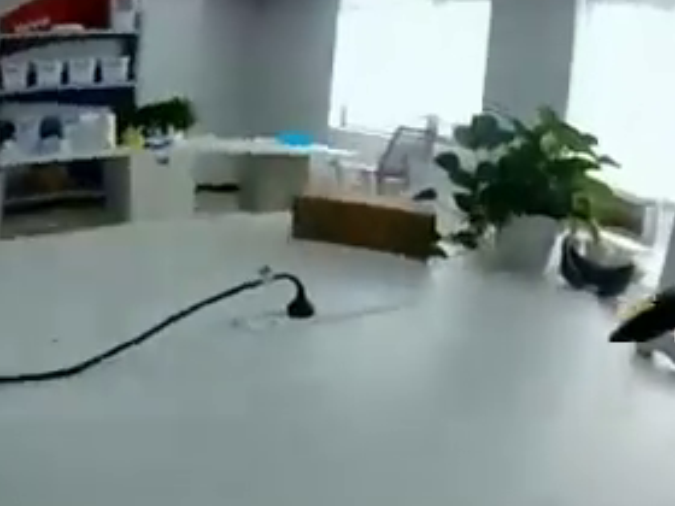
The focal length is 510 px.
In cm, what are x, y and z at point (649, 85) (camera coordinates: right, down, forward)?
(162.2, -95.7, 222.1)

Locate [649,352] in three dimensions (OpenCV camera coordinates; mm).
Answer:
(523, 142, 724)

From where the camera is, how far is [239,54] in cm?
553.8

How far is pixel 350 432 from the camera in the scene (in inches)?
17.54

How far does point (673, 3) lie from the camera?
2.009 meters

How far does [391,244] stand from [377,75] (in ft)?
10.868

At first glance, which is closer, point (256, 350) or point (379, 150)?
point (256, 350)

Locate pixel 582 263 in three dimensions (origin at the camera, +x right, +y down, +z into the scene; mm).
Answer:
(536, 5, 1031)

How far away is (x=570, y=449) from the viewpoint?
45.0cm

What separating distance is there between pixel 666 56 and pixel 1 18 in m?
5.896

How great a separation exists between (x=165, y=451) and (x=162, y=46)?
562.3 centimetres

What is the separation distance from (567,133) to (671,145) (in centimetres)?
168.4

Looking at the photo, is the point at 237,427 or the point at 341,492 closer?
the point at 341,492

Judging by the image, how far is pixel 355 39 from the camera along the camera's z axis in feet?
13.840

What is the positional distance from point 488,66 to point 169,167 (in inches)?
80.88

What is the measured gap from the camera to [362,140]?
4110mm

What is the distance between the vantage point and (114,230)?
41.10 inches

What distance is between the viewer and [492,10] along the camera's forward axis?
290.9 centimetres

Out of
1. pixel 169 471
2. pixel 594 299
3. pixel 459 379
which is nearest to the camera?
pixel 169 471

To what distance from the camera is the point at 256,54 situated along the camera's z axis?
18.009 feet

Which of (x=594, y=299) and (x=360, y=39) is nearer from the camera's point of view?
(x=594, y=299)

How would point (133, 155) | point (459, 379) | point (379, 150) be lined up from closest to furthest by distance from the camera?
1. point (459, 379)
2. point (133, 155)
3. point (379, 150)

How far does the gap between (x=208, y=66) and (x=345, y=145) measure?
7.280 feet
